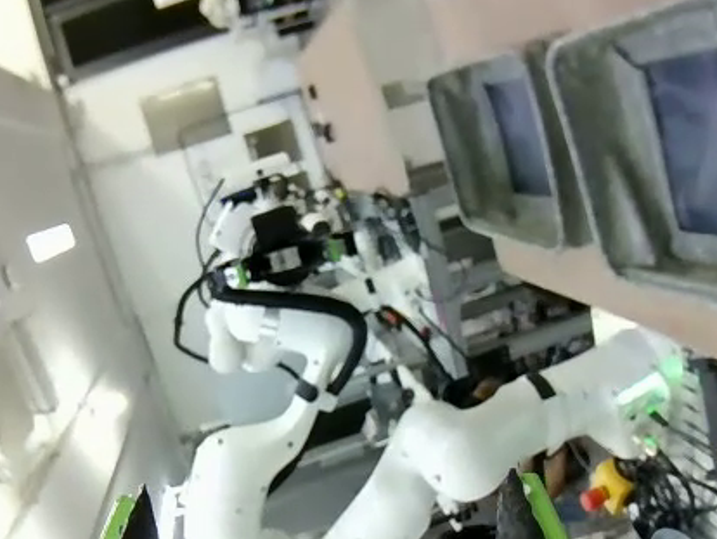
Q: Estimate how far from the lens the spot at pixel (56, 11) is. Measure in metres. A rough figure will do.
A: About 5.25 metres.
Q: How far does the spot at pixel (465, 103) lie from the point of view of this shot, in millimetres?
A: The depth is 880 millimetres.
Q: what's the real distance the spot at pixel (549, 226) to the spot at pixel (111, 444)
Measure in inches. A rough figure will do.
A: ~144 inches
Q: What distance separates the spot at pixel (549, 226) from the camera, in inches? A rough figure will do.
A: That's 31 inches.
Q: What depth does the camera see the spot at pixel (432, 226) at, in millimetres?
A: 1910 millimetres or so.
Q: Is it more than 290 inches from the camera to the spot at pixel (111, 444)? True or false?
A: False.
